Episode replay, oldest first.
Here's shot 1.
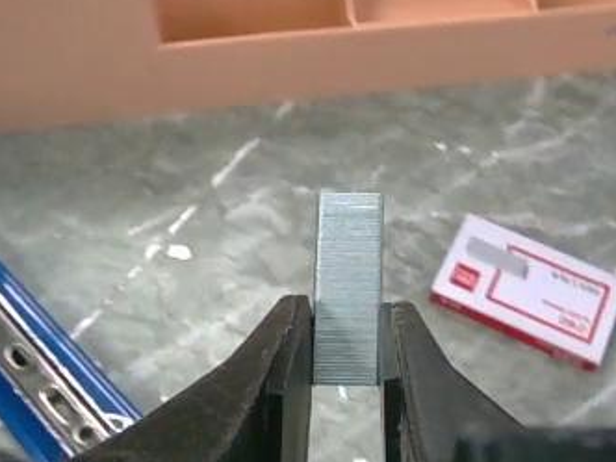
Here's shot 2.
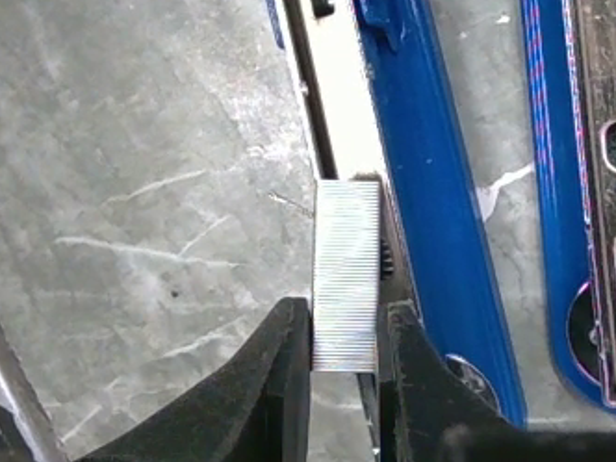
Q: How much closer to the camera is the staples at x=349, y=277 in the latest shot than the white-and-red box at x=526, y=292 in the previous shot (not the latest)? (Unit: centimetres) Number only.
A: 16.9
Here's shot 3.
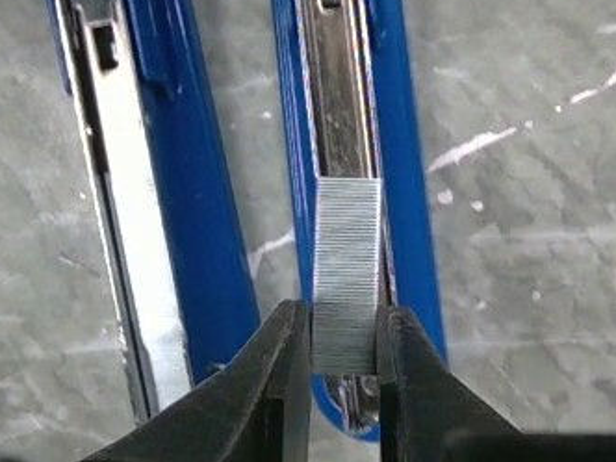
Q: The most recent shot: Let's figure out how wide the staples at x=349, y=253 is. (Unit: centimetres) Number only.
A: 1.2
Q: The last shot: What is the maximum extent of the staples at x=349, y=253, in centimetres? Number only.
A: 3.7
